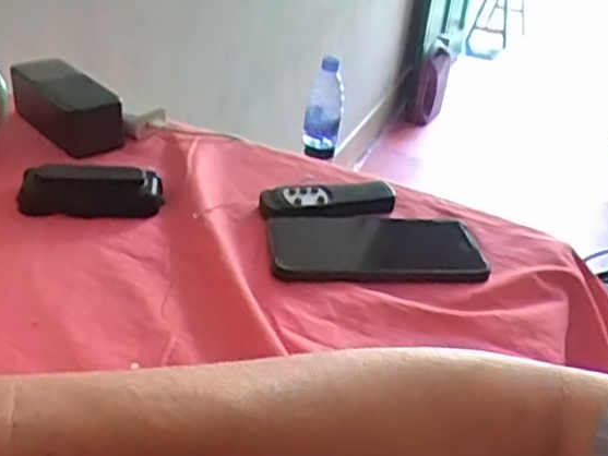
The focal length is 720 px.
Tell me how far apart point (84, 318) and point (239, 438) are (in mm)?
238

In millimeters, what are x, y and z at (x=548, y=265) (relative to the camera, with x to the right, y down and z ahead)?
(192, 30, 562)

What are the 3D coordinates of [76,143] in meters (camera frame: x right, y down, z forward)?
(-0.215, -0.080, 0.688)

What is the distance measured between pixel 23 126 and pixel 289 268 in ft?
1.123

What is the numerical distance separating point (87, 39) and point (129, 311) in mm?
636

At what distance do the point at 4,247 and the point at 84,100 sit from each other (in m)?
0.200

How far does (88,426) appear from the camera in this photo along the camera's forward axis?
233 mm

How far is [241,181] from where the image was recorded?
2.093 feet

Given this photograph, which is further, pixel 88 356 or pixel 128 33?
pixel 128 33

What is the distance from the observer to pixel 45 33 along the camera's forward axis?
993mm

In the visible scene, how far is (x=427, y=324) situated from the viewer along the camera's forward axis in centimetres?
49.4

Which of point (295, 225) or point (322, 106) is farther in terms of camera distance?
point (322, 106)

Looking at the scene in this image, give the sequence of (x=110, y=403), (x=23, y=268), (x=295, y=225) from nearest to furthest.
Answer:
(x=110, y=403), (x=23, y=268), (x=295, y=225)

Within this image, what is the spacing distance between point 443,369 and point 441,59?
2.321 m

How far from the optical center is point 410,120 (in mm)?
2776

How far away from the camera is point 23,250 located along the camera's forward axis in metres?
0.520

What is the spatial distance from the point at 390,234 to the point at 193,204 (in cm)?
16.2

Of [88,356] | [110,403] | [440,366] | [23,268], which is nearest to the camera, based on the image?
[110,403]

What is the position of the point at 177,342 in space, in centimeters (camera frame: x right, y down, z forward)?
(-7.8, 7.1, 44.8)

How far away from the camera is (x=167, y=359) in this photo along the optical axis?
0.440 metres

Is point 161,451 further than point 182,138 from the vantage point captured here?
No

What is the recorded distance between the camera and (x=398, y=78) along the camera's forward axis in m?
2.415

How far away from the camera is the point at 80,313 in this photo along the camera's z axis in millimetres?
467
